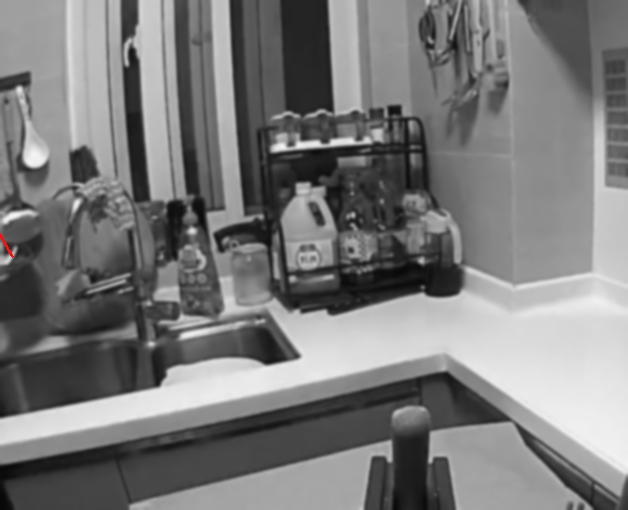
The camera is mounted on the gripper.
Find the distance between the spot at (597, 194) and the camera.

Its depth is about 112.3 cm.

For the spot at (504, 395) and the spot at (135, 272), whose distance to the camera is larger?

The spot at (135, 272) is the more distant one.

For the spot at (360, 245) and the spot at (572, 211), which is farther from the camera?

The spot at (360, 245) lies farther out.

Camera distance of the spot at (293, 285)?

Looks like 130.2 cm.

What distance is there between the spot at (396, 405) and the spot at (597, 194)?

Best guess: 63.0 cm.

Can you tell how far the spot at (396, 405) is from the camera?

About 96.4 cm from the camera.

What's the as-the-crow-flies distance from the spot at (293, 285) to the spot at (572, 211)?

The distance is about 63.4 cm.

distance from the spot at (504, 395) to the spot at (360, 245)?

~61.3 cm

